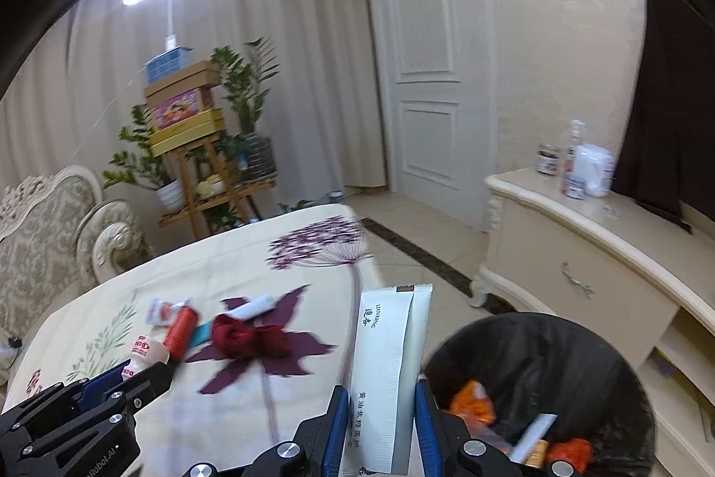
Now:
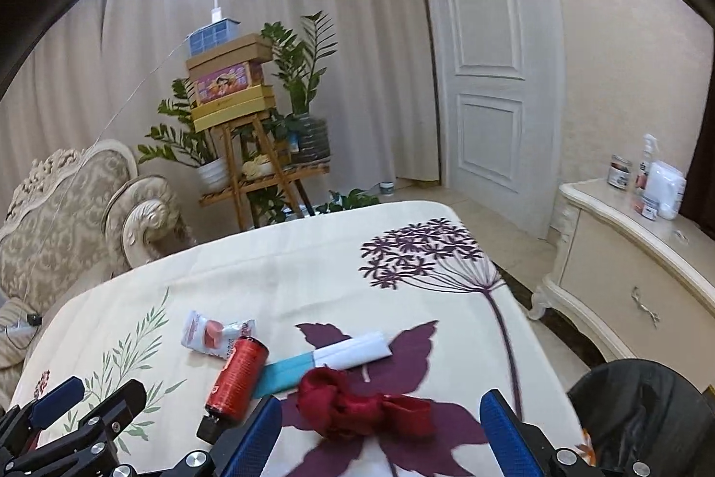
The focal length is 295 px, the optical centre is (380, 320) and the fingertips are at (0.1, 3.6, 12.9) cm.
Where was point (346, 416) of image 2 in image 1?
[236, 342]
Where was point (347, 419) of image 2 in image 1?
[237, 344]
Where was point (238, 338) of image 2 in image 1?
[180, 308]
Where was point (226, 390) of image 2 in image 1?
[171, 339]
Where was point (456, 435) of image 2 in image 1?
[305, 351]
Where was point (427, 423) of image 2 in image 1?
[281, 340]
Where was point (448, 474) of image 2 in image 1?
[297, 374]
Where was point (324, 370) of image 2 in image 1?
[224, 316]
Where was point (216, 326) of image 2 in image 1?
[167, 305]
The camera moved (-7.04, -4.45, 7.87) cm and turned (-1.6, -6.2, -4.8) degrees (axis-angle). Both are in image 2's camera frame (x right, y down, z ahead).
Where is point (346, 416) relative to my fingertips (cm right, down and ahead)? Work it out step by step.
Same point in image 1: (236, 342)
Lens distortion: small
With the camera's turn undone = (236, 342) rotated by (1.6, 6.2, 4.8) degrees = (273, 323)
Shift in y = 323 - 416 = -93 px
Pixels from centre = 323 - 320 = 3 px
Depth = (focal length × move down - pixels from centre × move ahead) / shift = (295 × (-4.45) - 3 × 7.87) / (-93) = (-1312.75 - 23.61) / (-93) = -1336.36 / (-93) = 14.4 cm
Right of the camera ≈ -1.7 cm
Down from the camera ≈ 4.8 cm
From the fingertips = (right, down, depth) - fingertips = (-1.7, 4.8, 14.4) - (0.1, 3.6, 12.9) = (-1.8, 1.2, 1.5) cm
Between the fingers? maybe
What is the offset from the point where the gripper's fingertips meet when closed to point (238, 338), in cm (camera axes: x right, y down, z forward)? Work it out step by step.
Same point in image 1: (180, 308)
Lens distortion: too large to triangulate
Estimated depth ≈ 17.4 cm
Right of the camera ≈ -9.1 cm
Down from the camera ≈ 1.1 cm
From the fingertips = (right, down, depth) - fingertips = (-9.1, 1.1, 17.4) - (0.1, 3.6, 12.9) = (-9.2, -2.5, 4.5) cm
Between the fingers? no
